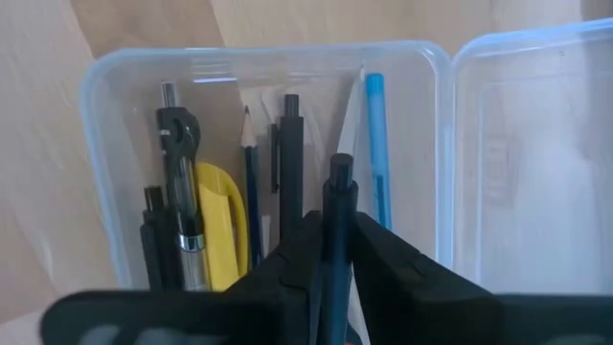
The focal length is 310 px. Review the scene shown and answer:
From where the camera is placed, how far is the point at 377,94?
5.46 inches

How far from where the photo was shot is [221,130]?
0.125 m

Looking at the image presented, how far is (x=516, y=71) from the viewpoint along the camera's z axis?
0.168 meters

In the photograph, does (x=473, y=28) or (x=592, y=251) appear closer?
(x=473, y=28)

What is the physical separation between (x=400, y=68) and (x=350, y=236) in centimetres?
9.1

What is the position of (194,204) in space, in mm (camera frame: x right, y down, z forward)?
(-42, 12, 118)

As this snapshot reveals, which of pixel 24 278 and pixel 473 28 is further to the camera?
pixel 473 28

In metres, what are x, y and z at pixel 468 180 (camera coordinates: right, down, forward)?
(0.090, 0.005, 0.170)

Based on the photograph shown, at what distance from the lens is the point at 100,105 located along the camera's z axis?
0.363ft

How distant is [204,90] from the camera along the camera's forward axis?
12.1cm

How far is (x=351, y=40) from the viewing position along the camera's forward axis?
13.6 centimetres

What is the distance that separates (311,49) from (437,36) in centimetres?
6.5

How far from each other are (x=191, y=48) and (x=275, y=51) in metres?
0.033

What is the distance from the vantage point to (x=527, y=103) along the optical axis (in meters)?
0.174

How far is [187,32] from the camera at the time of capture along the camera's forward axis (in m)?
0.116

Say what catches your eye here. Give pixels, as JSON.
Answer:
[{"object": "clear supply box", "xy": [121, 125]}, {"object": "black pen", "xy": [337, 195]}]

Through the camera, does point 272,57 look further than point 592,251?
No

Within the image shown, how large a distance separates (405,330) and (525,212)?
172 millimetres
